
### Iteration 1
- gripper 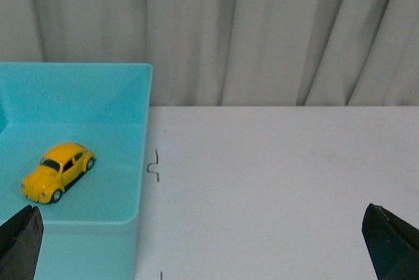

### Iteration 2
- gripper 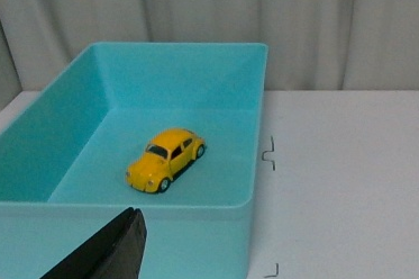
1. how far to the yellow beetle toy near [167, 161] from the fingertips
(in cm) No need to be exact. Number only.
39
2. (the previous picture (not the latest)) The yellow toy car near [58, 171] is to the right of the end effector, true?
no
